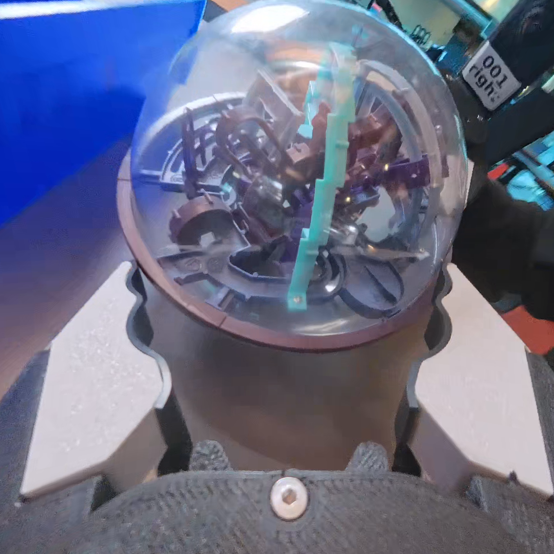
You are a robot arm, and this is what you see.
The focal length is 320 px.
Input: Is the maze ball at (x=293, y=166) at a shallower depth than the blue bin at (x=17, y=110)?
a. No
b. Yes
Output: b
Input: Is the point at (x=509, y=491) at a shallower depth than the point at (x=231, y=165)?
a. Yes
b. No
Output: a
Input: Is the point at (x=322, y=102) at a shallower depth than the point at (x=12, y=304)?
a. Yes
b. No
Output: a
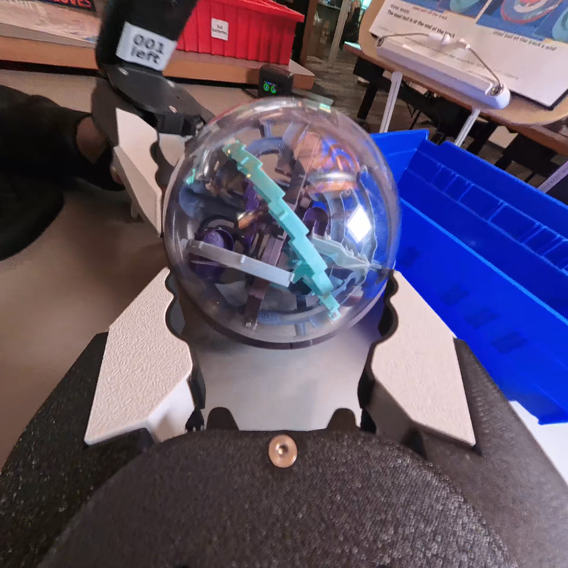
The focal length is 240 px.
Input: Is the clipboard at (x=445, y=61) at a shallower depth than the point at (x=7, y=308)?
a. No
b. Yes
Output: a
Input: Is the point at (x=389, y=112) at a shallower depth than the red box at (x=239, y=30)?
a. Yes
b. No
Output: a
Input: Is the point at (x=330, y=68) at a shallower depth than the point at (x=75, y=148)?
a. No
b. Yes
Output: a
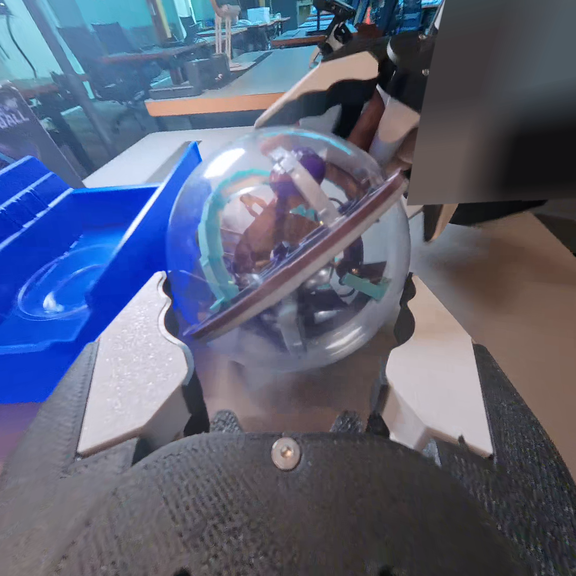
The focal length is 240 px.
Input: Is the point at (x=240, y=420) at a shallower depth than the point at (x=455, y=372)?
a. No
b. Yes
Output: a
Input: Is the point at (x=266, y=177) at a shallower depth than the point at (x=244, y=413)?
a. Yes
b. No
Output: a
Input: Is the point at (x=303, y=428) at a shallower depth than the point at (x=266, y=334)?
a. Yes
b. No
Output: b
